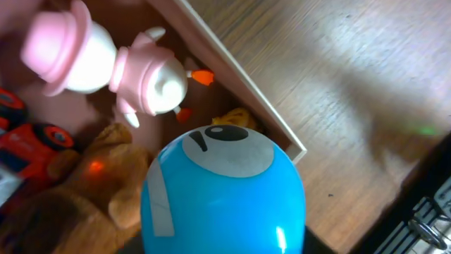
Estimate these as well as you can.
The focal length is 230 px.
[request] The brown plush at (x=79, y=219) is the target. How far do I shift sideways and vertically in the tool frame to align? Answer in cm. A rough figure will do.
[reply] Left by 8 cm, then down by 3 cm
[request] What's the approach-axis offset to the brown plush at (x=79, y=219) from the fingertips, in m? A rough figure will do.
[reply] 0.02 m
